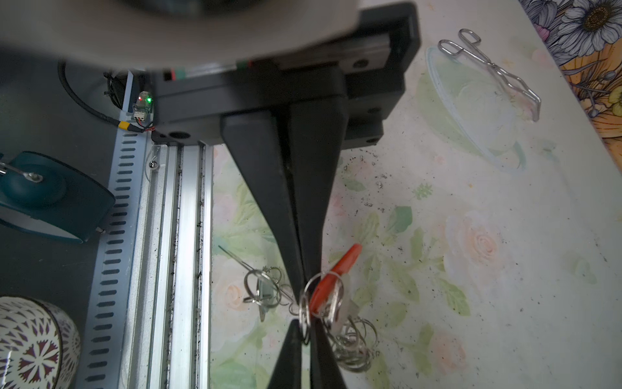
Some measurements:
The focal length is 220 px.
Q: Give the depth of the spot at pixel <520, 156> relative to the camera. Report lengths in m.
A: That's 0.377 m.
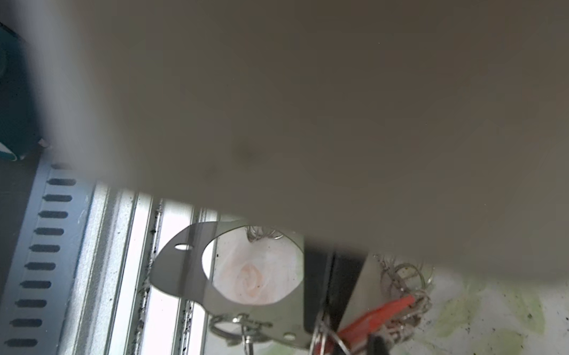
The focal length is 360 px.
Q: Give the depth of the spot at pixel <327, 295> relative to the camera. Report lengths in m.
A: That's 0.109 m.
